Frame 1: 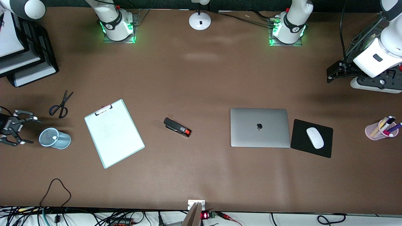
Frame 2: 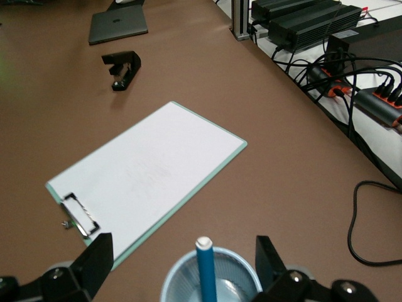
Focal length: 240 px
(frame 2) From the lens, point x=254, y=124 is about 490 mm away.
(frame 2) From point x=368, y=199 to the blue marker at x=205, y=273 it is 279 mm.
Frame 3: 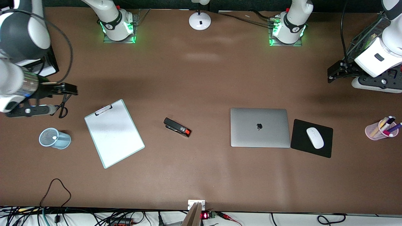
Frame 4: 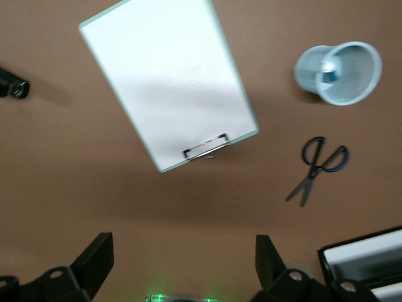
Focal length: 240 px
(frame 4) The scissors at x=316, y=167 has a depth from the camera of 511 mm.
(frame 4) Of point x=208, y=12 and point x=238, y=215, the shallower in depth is point x=208, y=12.
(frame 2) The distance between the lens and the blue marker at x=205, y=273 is 222 mm.
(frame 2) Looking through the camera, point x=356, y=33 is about 552 mm away.
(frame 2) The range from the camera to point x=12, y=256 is 351 mm.
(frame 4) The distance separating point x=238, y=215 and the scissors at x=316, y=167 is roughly 198 mm.
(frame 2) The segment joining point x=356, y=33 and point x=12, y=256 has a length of 784 mm.
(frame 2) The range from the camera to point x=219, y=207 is 371 mm.
